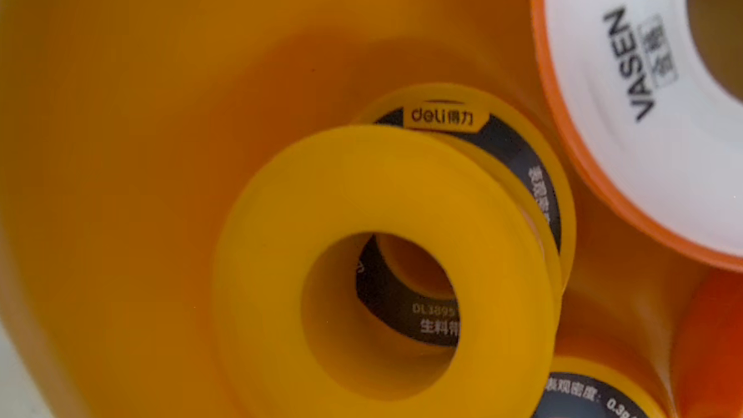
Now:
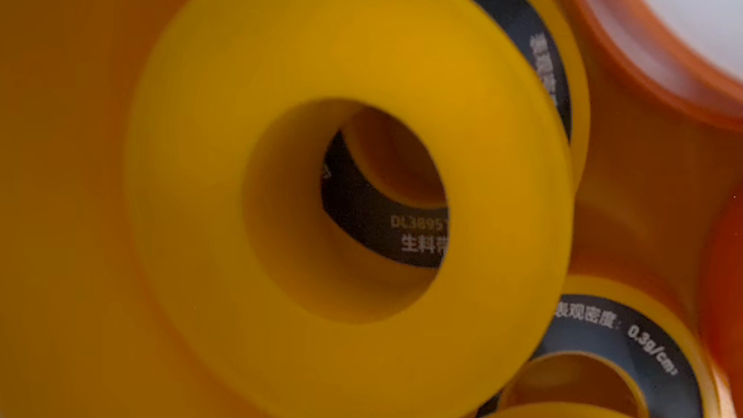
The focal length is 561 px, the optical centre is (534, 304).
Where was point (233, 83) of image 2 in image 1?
[299, 221]
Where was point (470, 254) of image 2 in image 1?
[475, 351]
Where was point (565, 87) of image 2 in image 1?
[556, 207]
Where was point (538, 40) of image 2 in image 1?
[535, 171]
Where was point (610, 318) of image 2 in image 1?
[592, 392]
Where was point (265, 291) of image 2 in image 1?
[315, 377]
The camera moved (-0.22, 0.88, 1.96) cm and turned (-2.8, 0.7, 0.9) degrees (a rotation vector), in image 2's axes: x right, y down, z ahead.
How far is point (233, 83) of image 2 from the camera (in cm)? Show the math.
Match in image 1: (299, 221)
Lens distortion: small, but non-square pixels can throw off triangulation
Depth by eye ≈ 6.5 cm
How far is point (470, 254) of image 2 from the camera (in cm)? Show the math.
Match in image 1: (475, 351)
Lens distortion: small
With the camera's turn undone = (475, 351) rotated by (2.8, -0.7, -0.9) degrees = (469, 325)
Parallax in y = 325 - 254 = 71 px
Pixels from centre = 325 - 304 = 21 px
Depth = (focal length · move down - pixels from centre · move ahead) / parallax = (561 · 0.88 - 21 · 1.96) / 71 = (493.68 - 41.16) / 71 = 452.52 / 71 = 6.4 cm
